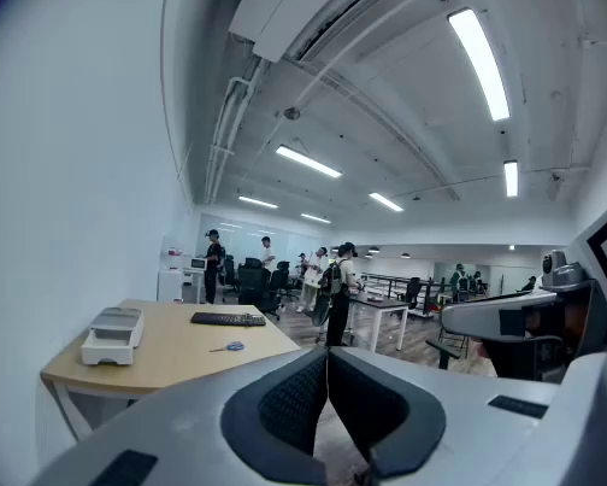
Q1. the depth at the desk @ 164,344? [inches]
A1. About 23.9 in

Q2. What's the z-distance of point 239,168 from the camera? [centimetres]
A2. About 503.0 cm

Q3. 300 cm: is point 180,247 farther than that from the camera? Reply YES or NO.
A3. NO

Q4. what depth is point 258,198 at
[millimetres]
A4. About 5661 mm

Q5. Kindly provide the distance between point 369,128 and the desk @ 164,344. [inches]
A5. About 142.3 in

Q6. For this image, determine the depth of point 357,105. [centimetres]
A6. About 211.5 cm

